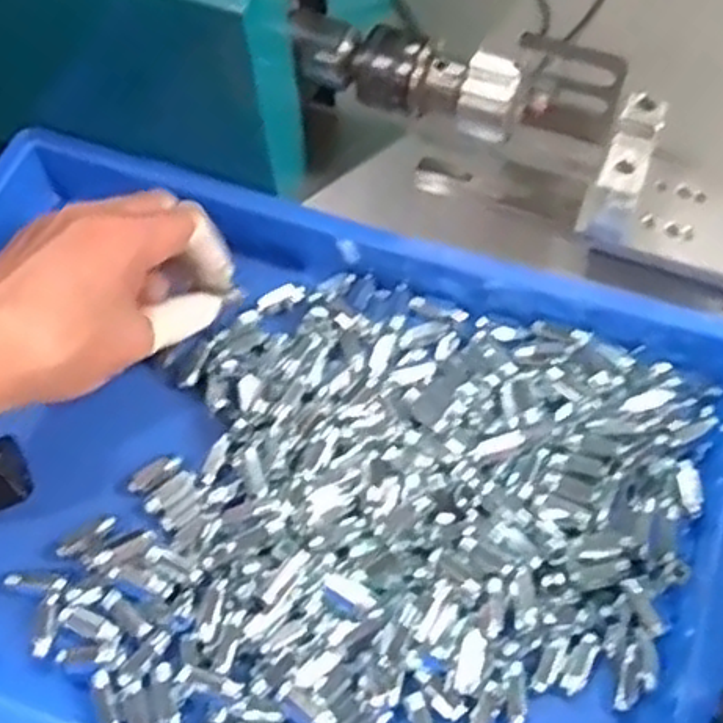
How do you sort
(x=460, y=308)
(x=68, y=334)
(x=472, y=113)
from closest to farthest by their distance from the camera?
(x=68, y=334)
(x=472, y=113)
(x=460, y=308)

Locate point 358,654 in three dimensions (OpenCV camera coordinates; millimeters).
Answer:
(-1, 131, 424)

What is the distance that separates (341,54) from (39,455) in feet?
0.833

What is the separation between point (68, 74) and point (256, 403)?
23.8 cm

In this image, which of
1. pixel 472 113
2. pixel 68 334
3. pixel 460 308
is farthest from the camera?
pixel 460 308

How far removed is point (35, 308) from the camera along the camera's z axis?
0.413 metres

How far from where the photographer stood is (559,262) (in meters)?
0.514

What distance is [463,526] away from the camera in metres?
0.449

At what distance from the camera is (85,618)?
1.458ft

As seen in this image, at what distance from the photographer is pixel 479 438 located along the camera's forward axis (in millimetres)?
469

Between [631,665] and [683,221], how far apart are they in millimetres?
219

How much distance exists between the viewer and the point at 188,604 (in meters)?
0.436

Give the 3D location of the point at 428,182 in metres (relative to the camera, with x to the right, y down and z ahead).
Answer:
(0.037, -0.097, 0.516)

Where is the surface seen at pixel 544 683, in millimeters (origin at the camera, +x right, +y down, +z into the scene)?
(83, 145, 421)

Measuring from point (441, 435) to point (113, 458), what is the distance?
16.5 centimetres

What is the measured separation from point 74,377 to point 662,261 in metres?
0.287

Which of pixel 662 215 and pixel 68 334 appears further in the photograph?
pixel 662 215

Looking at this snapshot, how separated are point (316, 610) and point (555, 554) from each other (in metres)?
0.114

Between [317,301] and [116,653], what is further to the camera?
[317,301]

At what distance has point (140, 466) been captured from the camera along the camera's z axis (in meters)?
0.480

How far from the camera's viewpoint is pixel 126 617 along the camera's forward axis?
443 millimetres

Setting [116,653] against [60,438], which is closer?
[116,653]

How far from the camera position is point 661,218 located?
0.476 m
